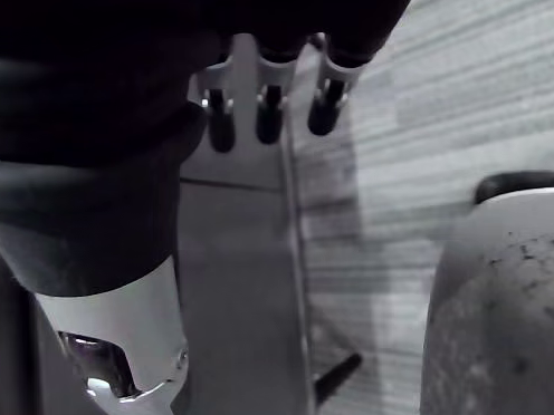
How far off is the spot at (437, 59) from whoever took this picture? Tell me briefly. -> 54.2 cm, roughly.
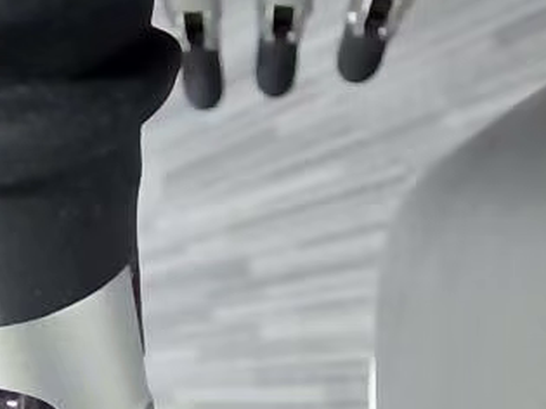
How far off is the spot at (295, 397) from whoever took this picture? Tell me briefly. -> 80.2 cm, roughly.
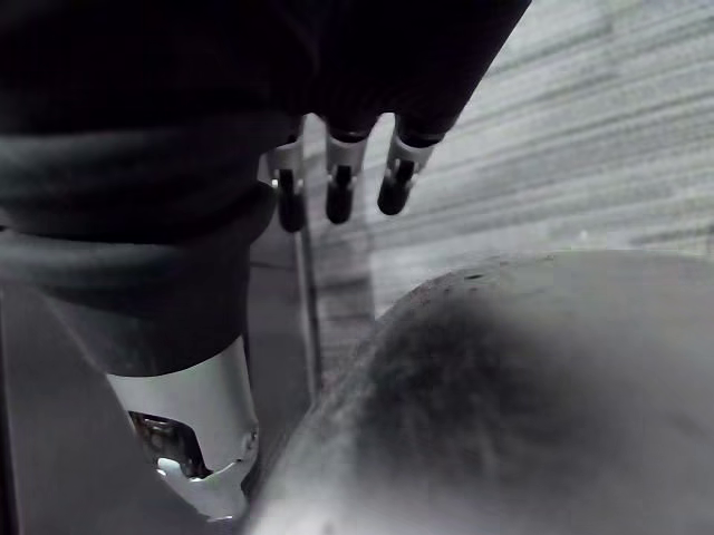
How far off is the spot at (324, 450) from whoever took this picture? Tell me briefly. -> 8.5 cm, roughly.
